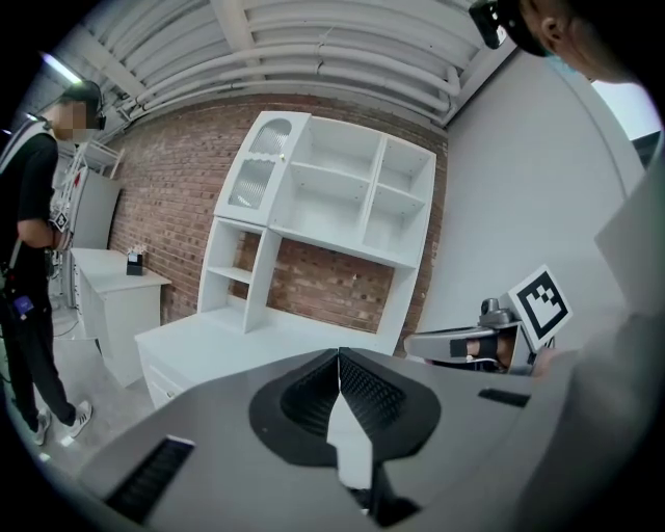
distance from point [426, 238] to point [363, 230] (centimeters) = 62
point [357, 337] depth estimate (centimeters) = 89
point [363, 230] z-depth (centimeters) = 67
3D distance between point [462, 352] and point [260, 291] (centimeters) = 81
depth reading for point [426, 238] (centimeters) = 100
